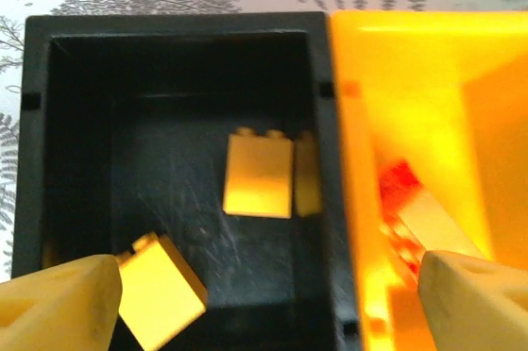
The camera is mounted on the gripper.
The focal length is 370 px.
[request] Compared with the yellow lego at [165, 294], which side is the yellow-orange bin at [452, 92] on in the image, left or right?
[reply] right
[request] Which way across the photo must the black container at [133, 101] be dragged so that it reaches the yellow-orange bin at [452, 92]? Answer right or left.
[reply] right
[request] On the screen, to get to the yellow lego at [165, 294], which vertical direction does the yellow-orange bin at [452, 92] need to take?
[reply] down
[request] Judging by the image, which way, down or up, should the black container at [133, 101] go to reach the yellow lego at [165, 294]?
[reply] down
